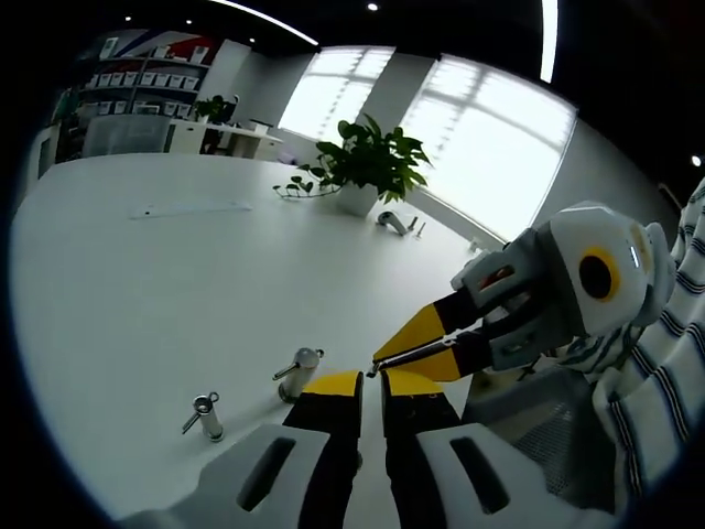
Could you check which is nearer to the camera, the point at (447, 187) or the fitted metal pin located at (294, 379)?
fitted metal pin located at (294, 379)

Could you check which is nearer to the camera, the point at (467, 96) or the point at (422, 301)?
point at (422, 301)

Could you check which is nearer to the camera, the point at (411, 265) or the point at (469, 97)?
point at (411, 265)

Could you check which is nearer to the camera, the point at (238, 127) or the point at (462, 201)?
point at (462, 201)

